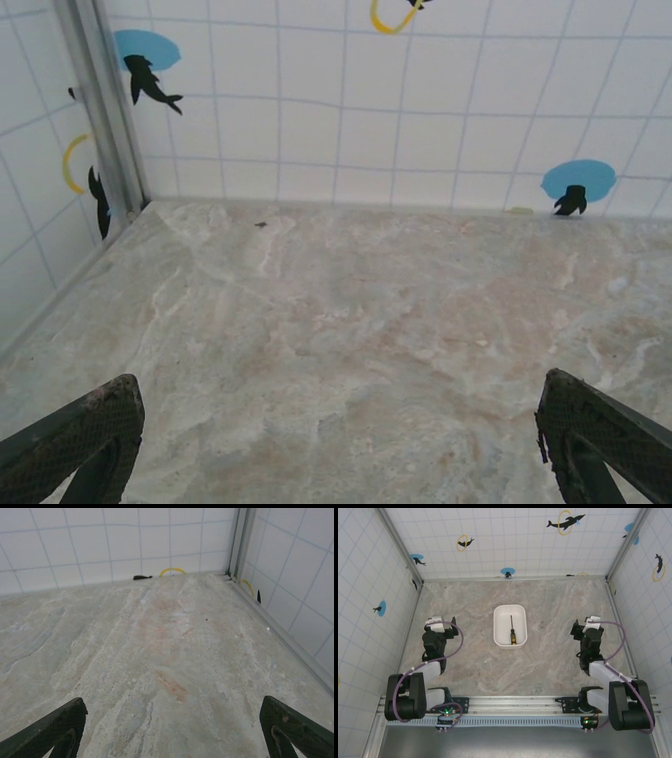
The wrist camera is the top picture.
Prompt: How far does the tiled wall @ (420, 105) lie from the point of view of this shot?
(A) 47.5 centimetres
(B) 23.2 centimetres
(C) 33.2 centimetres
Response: (A) 47.5 centimetres

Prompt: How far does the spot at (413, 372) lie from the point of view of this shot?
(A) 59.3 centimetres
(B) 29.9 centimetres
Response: (B) 29.9 centimetres

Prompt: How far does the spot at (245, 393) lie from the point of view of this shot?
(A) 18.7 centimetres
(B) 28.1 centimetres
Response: (B) 28.1 centimetres

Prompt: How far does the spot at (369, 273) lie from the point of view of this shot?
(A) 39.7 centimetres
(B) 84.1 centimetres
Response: (A) 39.7 centimetres

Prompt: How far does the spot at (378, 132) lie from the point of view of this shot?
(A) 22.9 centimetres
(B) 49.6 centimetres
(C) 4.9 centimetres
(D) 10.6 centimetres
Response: (B) 49.6 centimetres

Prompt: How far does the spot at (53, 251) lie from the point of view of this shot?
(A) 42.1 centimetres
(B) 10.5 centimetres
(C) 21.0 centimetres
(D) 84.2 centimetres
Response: (A) 42.1 centimetres

